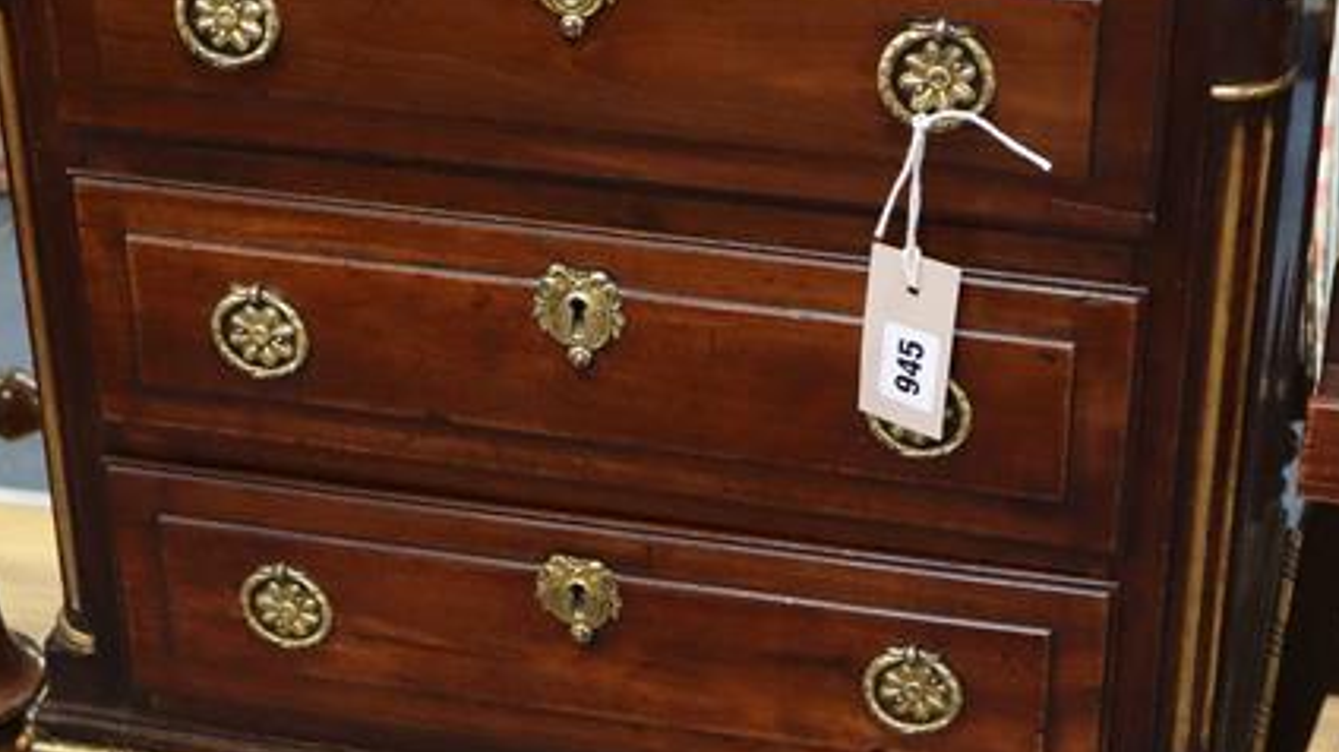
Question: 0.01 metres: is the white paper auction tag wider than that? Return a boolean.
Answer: True

